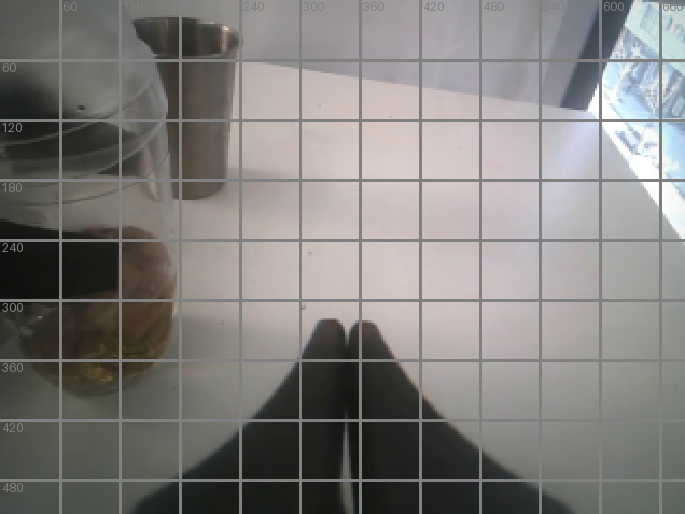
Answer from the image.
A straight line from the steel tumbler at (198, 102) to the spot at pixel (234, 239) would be 10 centimetres long.
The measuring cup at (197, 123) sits 40 centimetres from the camera.
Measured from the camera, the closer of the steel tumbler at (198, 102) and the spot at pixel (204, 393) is the spot at pixel (204, 393).
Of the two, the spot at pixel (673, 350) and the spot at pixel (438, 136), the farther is the spot at pixel (438, 136).
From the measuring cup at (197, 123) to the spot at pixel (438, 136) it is 30 centimetres.
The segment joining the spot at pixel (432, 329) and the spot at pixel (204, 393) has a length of 15 centimetres.
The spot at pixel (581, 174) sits 56 centimetres from the camera.
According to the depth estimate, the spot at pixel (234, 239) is 41 centimetres from the camera.
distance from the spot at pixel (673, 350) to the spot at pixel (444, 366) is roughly 16 centimetres
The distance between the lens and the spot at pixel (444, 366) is 32 centimetres.
